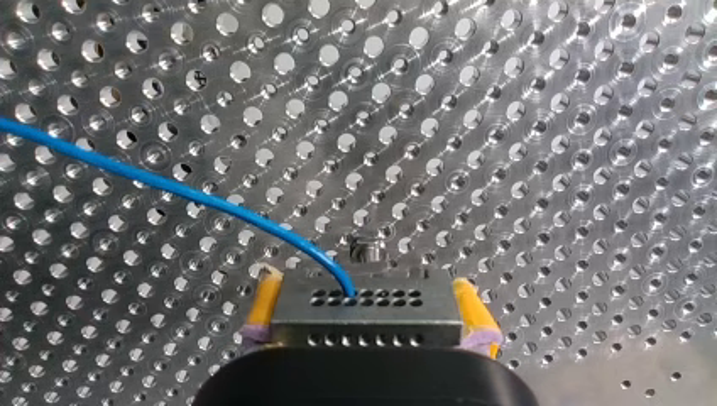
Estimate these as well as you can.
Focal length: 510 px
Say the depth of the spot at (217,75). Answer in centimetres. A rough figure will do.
About 23 centimetres from the camera.
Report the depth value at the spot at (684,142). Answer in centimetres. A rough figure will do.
It's roughly 25 centimetres from the lens.
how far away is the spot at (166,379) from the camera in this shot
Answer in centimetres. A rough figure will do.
Close to 30 centimetres.
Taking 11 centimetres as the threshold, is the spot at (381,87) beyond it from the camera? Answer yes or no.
Yes.
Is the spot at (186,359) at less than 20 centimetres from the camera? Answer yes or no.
No.
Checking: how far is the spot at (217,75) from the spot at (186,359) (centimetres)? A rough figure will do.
16 centimetres
